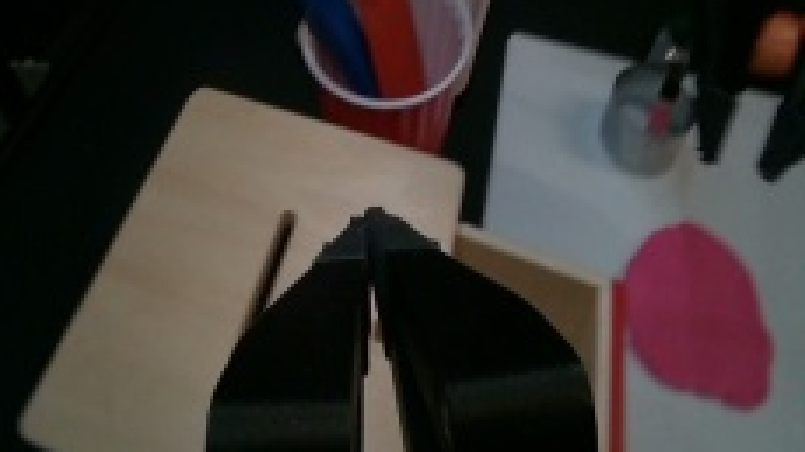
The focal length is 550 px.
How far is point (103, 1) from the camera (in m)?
0.539
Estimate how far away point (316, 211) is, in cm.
25.9
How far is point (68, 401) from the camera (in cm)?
21.2
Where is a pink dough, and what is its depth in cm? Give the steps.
Position in the image: (694, 313)
Endpoints: (631, 317), (761, 317)
Size in pixels = 761 - 631 = 130 px
Physical size: about 8.8 cm
Depth = focal length * physical size / size in pixels = 550 * 8.8 / 130 = 37.2 cm
